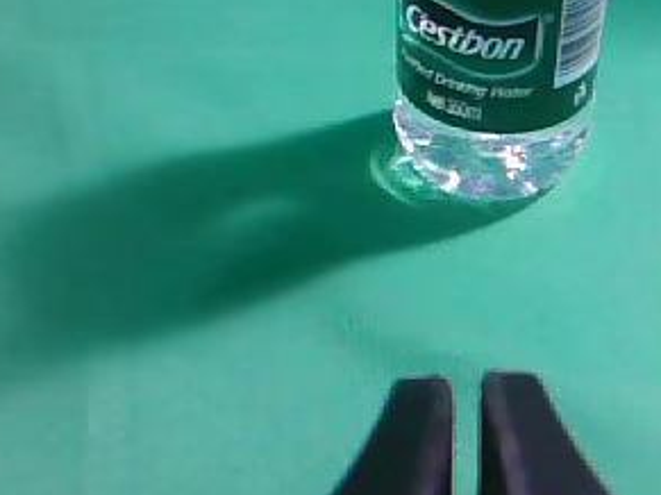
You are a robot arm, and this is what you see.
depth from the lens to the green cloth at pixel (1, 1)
43 cm
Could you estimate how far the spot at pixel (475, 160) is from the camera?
32 cm
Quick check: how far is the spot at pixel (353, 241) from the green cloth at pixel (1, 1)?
19 cm
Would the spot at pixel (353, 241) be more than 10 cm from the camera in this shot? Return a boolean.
True
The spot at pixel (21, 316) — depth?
31 cm
